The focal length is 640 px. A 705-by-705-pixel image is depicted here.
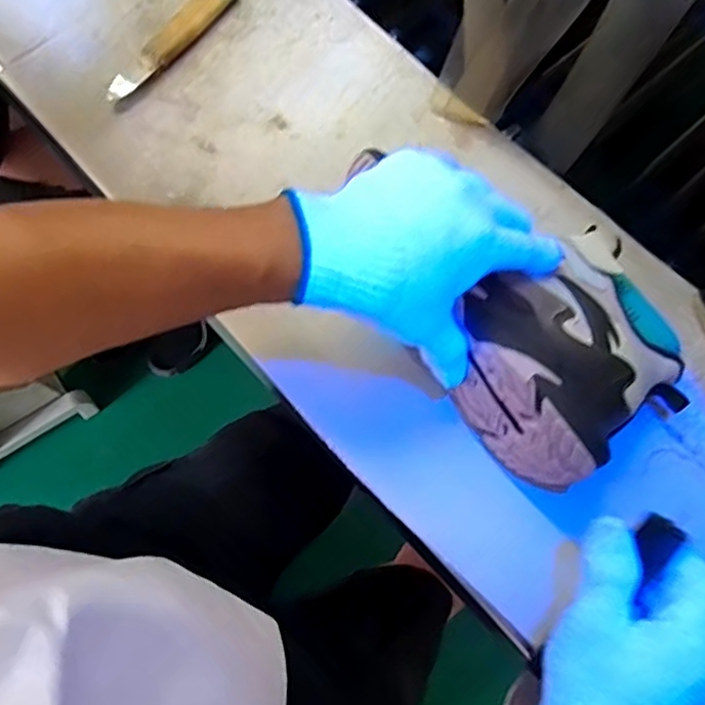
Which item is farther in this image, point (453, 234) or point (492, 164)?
point (492, 164)

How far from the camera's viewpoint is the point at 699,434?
48.1 centimetres

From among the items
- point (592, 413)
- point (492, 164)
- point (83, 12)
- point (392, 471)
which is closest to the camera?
point (592, 413)

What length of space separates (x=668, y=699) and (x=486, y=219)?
0.284 meters

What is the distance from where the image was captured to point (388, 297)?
14.80 inches

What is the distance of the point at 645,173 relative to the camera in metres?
0.639

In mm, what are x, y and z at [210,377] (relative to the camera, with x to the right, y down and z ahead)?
(-291, 52, 1300)

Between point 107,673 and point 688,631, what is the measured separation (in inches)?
12.18

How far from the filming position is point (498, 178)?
55.7cm

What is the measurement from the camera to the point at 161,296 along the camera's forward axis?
1.162ft

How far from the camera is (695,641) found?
0.350 metres

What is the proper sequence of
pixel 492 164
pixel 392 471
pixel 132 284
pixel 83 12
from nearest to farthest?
pixel 132 284
pixel 392 471
pixel 492 164
pixel 83 12

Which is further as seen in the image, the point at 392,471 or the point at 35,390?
the point at 35,390

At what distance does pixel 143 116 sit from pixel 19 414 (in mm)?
760

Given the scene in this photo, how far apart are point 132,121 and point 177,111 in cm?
4.1

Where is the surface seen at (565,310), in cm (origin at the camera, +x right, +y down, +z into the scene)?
(13.9, -2.7, 42.6)

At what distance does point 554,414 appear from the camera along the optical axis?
38.9cm

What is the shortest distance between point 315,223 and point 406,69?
0.310 m

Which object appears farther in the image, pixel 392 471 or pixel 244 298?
pixel 392 471

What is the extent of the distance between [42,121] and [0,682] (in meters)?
0.519

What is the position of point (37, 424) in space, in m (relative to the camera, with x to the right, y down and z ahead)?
(-0.575, 0.132, 1.146)

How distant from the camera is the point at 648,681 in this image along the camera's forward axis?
34.1 cm

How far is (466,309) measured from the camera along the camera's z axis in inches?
16.37
